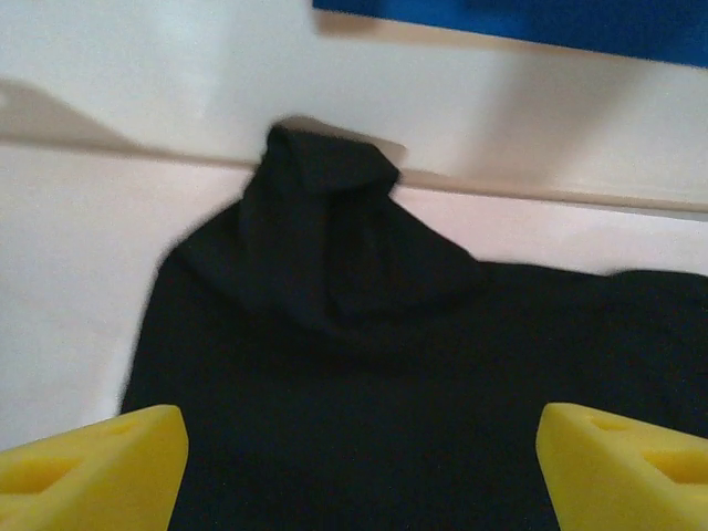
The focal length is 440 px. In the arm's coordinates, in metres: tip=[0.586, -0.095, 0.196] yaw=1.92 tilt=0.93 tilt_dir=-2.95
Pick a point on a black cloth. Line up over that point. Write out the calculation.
Black cloth: at (362, 373)
Where the gripper would land: (301, 461)
Error right in the picture: about 0.034 m
Error up in the picture: about 0.049 m
Picture right, in the arm's axes = (cos(yaw), sin(yaw)) = (cos(1.92), sin(1.92)) = (-0.342, 0.940)
Picture up, in the arm's axes = (-sin(yaw), cos(yaw)) = (-0.940, -0.342)
Move = error right * picture right + error up * picture up = 0.034 * (-0.342, 0.940) + 0.049 * (-0.940, -0.342) = (-0.058, 0.015) m
Goal = tip + move = (0.586, -0.095) + (-0.058, 0.015) = (0.528, -0.080) m
Distance to move = sqrt((-0.058)^2 + 0.015^2) = 0.060 m
Already lined up (within 0.02 m)? 0.060 >= 0.02, so no
